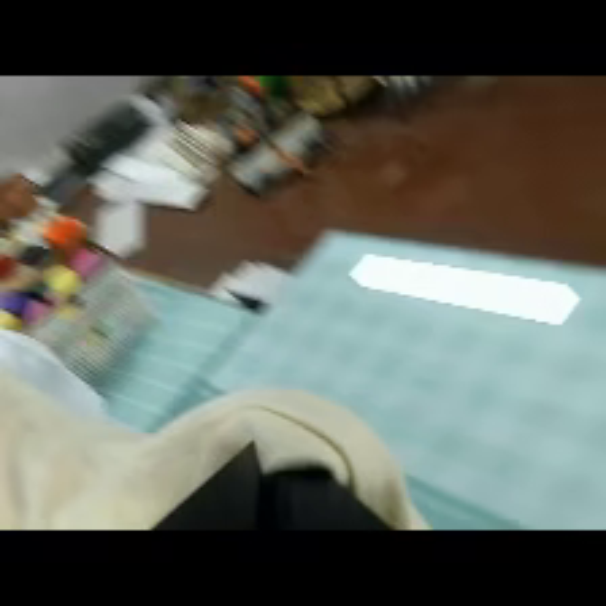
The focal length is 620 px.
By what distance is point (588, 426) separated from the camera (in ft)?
2.215

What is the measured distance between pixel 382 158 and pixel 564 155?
2.498 ft

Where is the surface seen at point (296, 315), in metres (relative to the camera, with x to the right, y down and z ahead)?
(0.055, -0.037, 1.034)

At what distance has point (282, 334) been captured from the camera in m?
1.021

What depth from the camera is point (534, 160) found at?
2.137 metres

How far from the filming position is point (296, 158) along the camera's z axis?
2.924 metres

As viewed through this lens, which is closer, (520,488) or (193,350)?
(520,488)

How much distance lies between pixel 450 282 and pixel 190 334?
0.476m

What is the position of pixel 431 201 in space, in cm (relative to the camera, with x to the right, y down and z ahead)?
(62.1, -50.1, 229.1)

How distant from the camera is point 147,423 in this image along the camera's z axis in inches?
40.98

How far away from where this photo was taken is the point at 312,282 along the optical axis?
1.065 metres

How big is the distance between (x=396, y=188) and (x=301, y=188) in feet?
1.619

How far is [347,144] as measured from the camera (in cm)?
283.8

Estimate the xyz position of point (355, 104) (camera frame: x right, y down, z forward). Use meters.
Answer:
(0.446, -1.124, 2.993)

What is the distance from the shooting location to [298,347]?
3.222ft

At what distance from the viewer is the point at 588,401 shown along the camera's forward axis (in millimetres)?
692

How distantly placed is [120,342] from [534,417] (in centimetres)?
77.0

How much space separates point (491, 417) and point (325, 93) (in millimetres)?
2553

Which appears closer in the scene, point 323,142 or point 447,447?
point 447,447

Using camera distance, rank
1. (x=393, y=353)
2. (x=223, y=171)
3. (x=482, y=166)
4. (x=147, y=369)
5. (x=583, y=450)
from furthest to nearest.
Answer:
1. (x=223, y=171)
2. (x=482, y=166)
3. (x=147, y=369)
4. (x=393, y=353)
5. (x=583, y=450)

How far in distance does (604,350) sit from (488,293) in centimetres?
17.9

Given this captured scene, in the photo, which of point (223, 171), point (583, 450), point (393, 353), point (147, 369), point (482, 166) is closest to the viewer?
point (583, 450)

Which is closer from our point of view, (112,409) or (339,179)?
(112,409)
